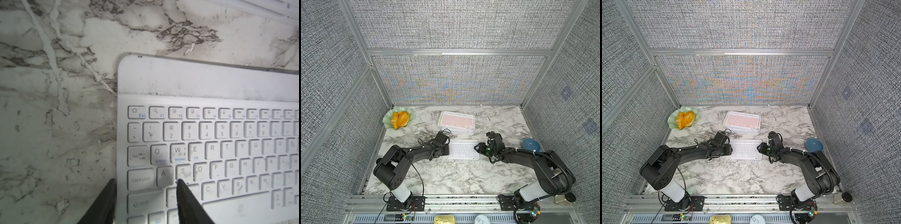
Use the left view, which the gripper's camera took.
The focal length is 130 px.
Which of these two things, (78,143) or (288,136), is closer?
(78,143)

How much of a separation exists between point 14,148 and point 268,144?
0.669ft

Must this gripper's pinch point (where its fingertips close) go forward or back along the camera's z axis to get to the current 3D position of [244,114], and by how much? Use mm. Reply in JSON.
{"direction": "forward", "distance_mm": 24}

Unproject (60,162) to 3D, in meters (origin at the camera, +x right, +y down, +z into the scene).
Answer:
(-0.059, 0.031, 0.081)

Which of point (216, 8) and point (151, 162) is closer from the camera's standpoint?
point (151, 162)

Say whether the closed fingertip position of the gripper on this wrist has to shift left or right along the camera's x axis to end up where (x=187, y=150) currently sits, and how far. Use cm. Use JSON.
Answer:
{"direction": "right", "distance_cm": 3.3}

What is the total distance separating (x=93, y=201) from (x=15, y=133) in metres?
0.065

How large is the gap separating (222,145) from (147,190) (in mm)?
72

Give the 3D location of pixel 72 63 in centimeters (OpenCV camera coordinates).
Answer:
(-5.1, -3.1, 8.2)

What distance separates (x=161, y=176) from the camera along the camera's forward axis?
0.092m

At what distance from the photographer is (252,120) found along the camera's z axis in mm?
121

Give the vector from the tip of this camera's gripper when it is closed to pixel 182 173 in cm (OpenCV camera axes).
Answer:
(2.9, -0.7, 0.3)

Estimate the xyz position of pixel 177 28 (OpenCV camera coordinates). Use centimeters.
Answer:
(2.3, -6.4, 10.5)

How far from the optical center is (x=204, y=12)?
11.4 cm

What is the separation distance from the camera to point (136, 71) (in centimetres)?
9.5

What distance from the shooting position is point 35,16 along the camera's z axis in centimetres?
7.5

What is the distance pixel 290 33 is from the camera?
0.151m

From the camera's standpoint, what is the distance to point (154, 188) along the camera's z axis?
0.090m

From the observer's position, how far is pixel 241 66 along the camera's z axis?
0.421ft

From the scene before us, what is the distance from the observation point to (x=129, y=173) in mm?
86

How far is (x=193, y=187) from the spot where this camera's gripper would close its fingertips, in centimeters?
3.9

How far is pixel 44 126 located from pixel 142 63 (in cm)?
7.8

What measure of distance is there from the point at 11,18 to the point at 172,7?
108 mm

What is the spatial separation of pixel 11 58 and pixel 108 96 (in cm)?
5.9
